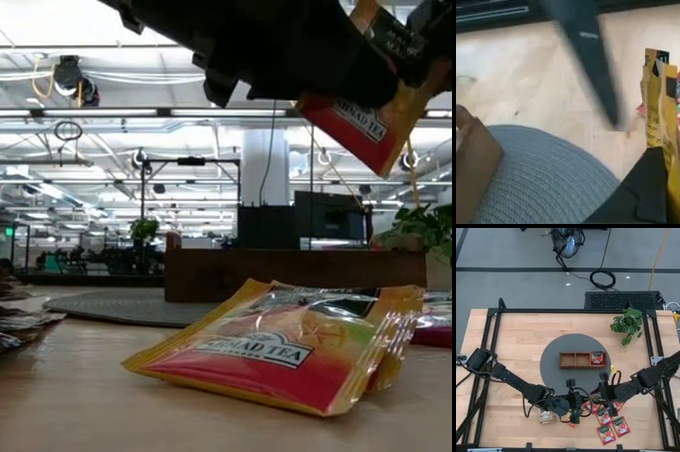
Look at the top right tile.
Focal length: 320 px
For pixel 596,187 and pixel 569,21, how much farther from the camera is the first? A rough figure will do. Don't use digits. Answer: six inches
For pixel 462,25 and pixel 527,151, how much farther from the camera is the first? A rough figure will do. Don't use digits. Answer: ten inches
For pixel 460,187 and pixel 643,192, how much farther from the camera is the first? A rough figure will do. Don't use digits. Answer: eight inches
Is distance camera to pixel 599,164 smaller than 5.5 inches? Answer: nope
